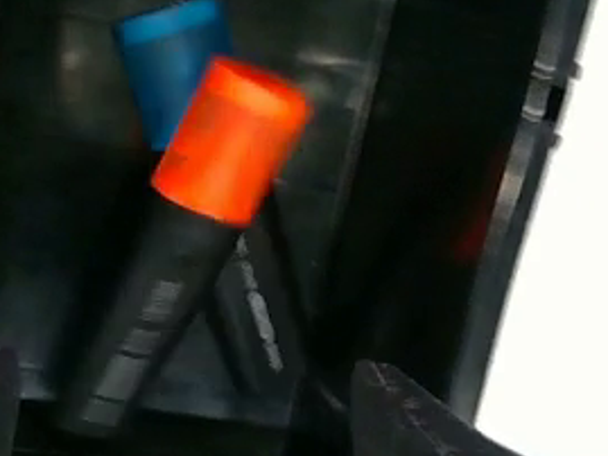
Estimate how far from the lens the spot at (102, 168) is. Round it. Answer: Approximately 0.23 metres
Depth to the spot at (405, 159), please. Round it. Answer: Approximately 0.22 metres
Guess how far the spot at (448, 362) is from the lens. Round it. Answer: Approximately 0.19 metres
